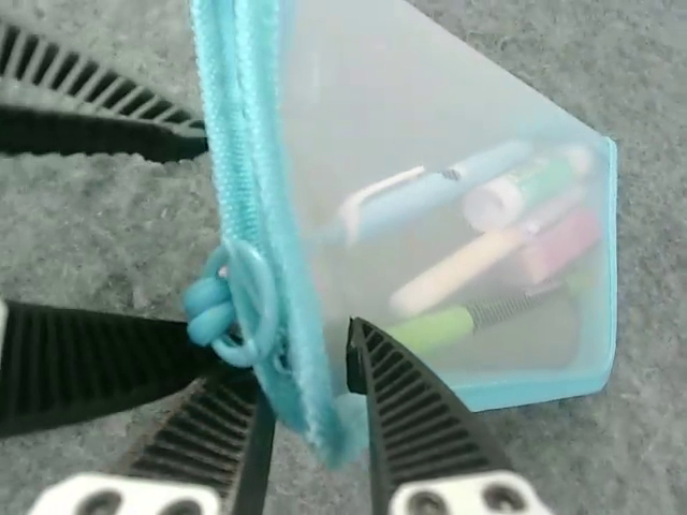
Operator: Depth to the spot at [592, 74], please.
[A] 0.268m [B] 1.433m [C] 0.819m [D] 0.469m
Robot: A
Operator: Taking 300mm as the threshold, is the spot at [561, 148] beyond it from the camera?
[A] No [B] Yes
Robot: A
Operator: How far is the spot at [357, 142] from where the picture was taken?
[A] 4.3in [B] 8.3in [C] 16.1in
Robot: B
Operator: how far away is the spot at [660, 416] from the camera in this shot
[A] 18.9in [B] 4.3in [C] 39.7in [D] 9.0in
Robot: D
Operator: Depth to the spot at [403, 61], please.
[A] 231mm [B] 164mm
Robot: A
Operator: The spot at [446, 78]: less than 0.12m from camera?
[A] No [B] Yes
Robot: A
